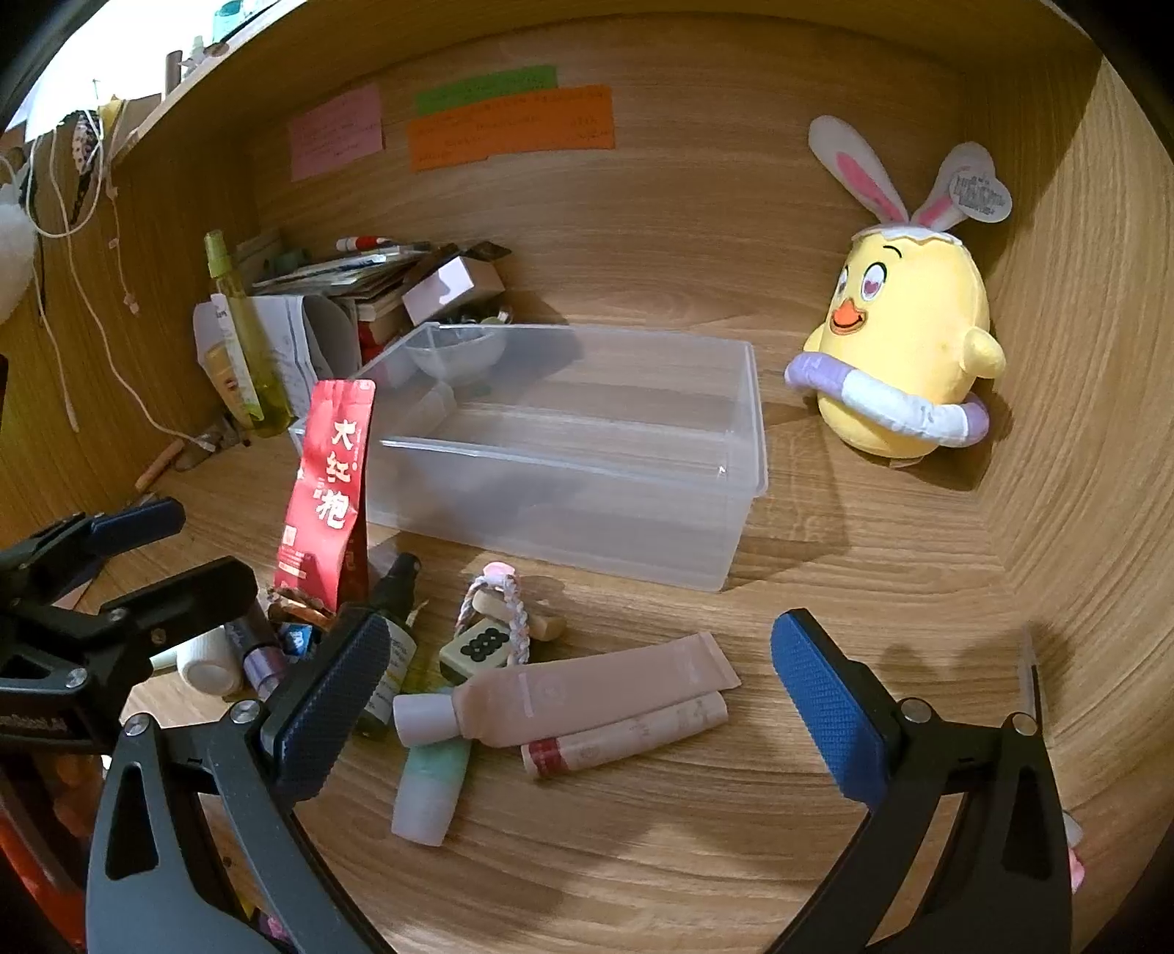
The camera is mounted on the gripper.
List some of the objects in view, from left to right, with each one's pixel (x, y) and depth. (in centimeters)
1. beige cylindrical tube: [219, 369]; 34.7 cm
2. yellow spray bottle: [263, 407]; 36.5 cm
3. red tea packet: [321, 552]; 21.1 cm
4. black dropper bottle: [392, 598]; 19.8 cm
5. green tube: [431, 784]; 14.1 cm
6. white small box: [461, 280]; 35.5 cm
7. beige cylindrical tube: [487, 602]; 20.2 cm
8. keychain with braided strap: [489, 643]; 18.7 cm
9. pink squeeze tube: [514, 705]; 16.3 cm
10. beige cylindrical tube: [548, 757]; 15.2 cm
11. orange sticky note: [576, 117]; 29.8 cm
12. clear plastic bin: [635, 453]; 31.5 cm
13. yellow plush toy: [898, 352]; 22.2 cm

